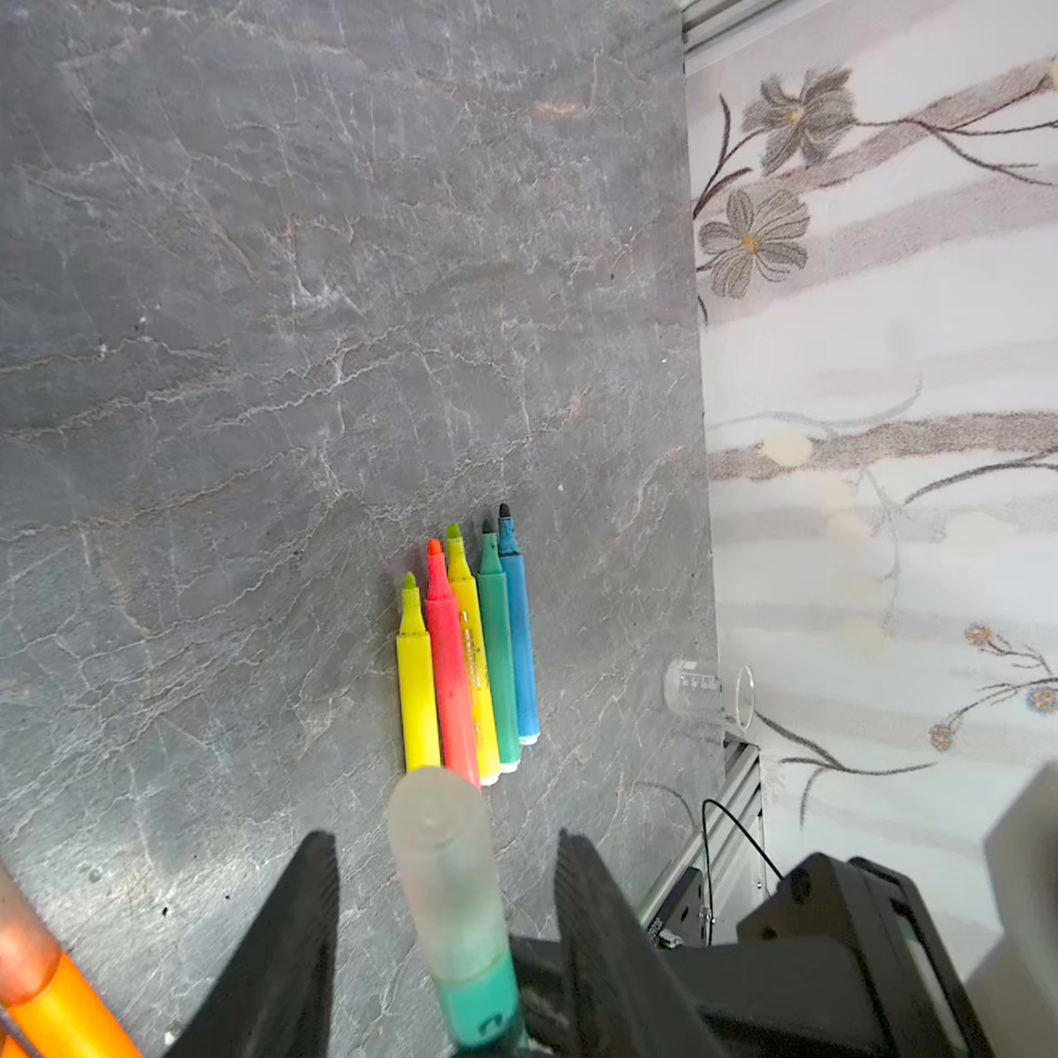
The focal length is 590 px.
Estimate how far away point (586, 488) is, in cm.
39.7
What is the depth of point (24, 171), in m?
0.163
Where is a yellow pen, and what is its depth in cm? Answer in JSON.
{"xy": [464, 585], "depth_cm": 28.1}
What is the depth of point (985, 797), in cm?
55.0
